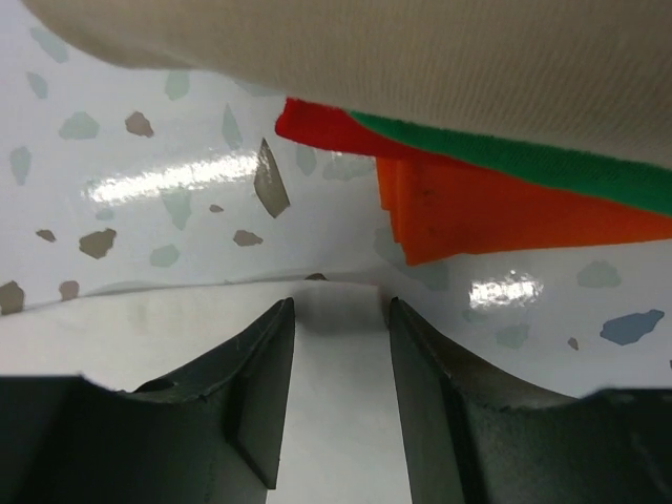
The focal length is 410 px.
How far away from the viewer does the spot at pixel <334, 443> sit? Give it in inches. No need to be exact.

7

How far away from the viewer does the white cloth near <336, 421> sit? Give it in inches. No need to be exact.

7

How far away from the viewer does the spot at pixel <25, 245> sit? Give it in inches. No need to be exact.

7

How far away from the viewer does the spot at pixel <185, 359> sit? Give it in inches. No need to be exact.

7

How far away from the viewer does the spot at pixel <429, 258> sit? Give it in inches. No need to be exact.

5

How far away from the viewer does the spot at pixel <85, 109> sit? Give it in inches. No need to be exact.

6

I want to know how far the spot at pixel <513, 152> is from the camera. Give it in inches. No need to be exact.

3

Estimate how far the spot at pixel <25, 245> lies from the white cloth near <336, 421> in the physical scene. Give it in inches. No need to be exact.

6

